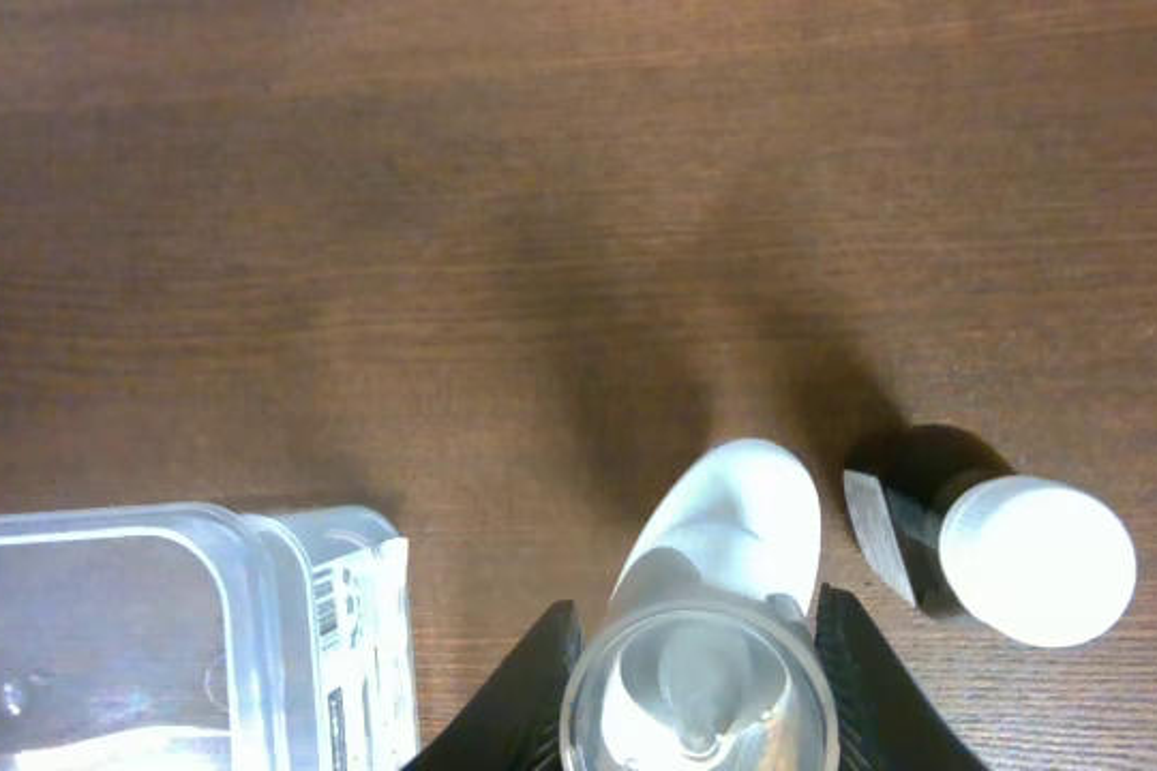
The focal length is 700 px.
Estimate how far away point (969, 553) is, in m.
0.132
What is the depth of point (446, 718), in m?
0.240
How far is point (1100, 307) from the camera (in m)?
0.238
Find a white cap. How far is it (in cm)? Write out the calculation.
Pixel: (1038, 549)
Edges: (1001, 631), (1072, 489)
Size in the image = sqrt((1072 - 1001)^2 + (631 - 489)^2) = 159 px
Physical size: about 2.9 cm
Depth = focal length * physical size / size in the image = 700 * 2.9 / 159 = 12.8 cm
